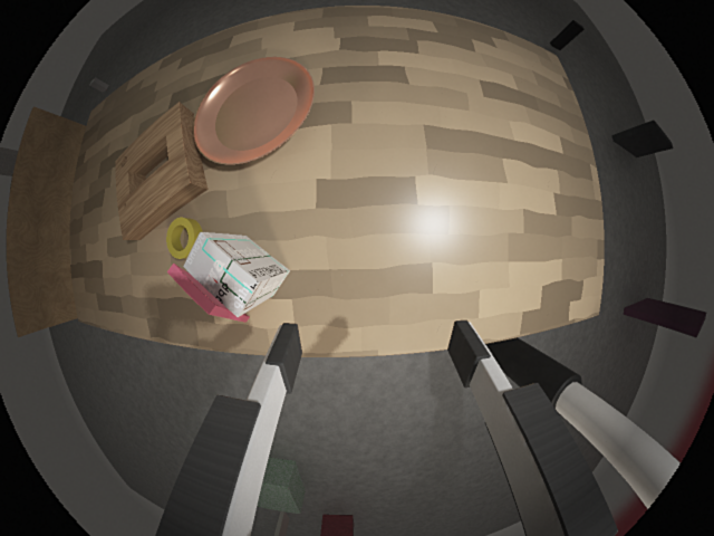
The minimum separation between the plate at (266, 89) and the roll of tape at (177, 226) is 3 in.
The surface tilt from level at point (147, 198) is 0 deg.
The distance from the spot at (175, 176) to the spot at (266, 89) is 6 in.
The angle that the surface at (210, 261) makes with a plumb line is 90 deg.
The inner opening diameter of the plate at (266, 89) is 6 in.
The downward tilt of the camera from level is 85 deg.
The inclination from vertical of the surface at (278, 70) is 59 deg.
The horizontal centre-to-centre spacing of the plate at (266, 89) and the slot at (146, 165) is 6 in.
